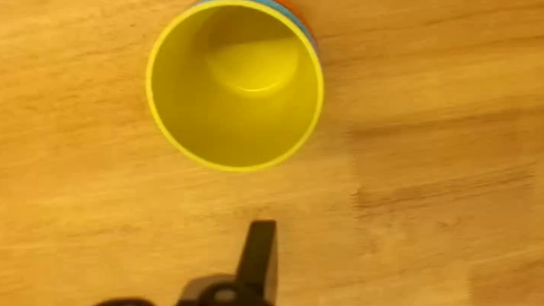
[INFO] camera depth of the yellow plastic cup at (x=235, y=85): 14.2 in
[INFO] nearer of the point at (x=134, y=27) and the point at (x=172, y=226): the point at (x=134, y=27)
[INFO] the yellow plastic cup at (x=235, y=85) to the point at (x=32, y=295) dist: 9.7 in
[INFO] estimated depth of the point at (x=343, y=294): 17.4 in
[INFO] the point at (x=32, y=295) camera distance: 17.9 in
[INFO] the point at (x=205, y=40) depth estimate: 13.8 in
